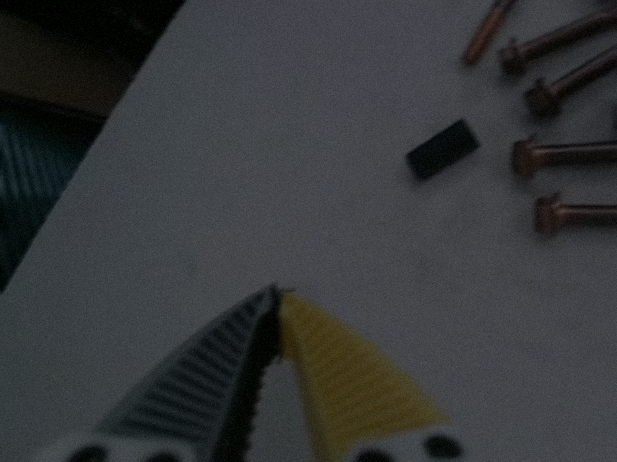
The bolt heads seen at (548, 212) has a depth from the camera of 17.8 centimeters.
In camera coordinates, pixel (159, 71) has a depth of 32.7 centimeters.
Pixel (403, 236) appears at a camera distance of 21.9 centimeters.
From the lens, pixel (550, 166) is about 19.0 centimeters away.
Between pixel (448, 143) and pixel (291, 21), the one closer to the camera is pixel (448, 143).
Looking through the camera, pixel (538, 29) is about 19.9 centimeters away.
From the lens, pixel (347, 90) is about 24.5 centimeters away.
